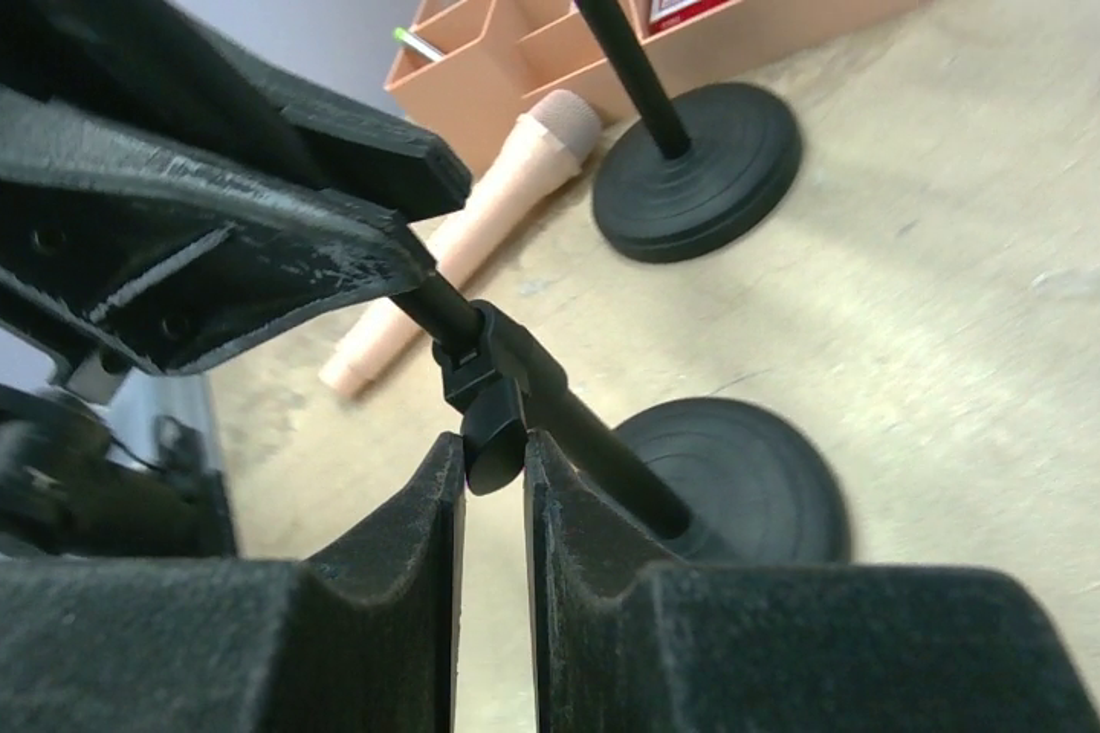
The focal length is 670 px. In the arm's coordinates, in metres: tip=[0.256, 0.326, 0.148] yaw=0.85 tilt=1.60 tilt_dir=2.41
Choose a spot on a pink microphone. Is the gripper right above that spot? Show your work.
Pink microphone: pixel (555, 133)
Going straight down, the gripper lands at: (495, 444)
Error right in the image ≈ -0.020 m, ignoring height (the point only appears right of the landing spot because of the viewpoint)
Error up in the image ≈ 0.273 m
Image right, in the arm's axes = (cos(yaw), sin(yaw)) = (cos(0.85), sin(0.85)) = (0.660, 0.751)
Image up, in the arm's axes = (-sin(yaw), cos(yaw)) = (-0.751, 0.660)
Move = error right · image right + error up · image up = -0.020 · (0.660, 0.751) + 0.273 · (-0.751, 0.660) = (-0.218, 0.165) m
Target = tip + move = (0.256, 0.326) + (-0.218, 0.165) = (0.038, 0.491) m
Length of the move = √((-0.218)² + 0.165²) = 0.273 m
Lined up (within 0.02 m)? 0.273 ≥ 0.02, so no
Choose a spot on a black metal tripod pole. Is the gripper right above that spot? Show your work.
Black metal tripod pole: pixel (677, 145)
Going straight down, the gripper lands at: (495, 444)
Error right in the image ≈ 0.041 m
Error up in the image ≈ 0.221 m
Image right, in the arm's axes = (cos(yaw), sin(yaw)) = (cos(0.85), sin(0.85)) = (0.660, 0.751)
Image up, in the arm's axes = (-sin(yaw), cos(yaw)) = (-0.751, 0.660)
Move = error right · image right + error up · image up = 0.041 · (0.660, 0.751) + 0.221 · (-0.751, 0.660) = (-0.139, 0.177) m
Target = tip + move = (0.256, 0.326) + (-0.139, 0.177) = (0.117, 0.503) m
Length of the move = √((-0.139)² + 0.177²) = 0.225 m
Lined up (within 0.02 m)? 0.225 ≥ 0.02, so no
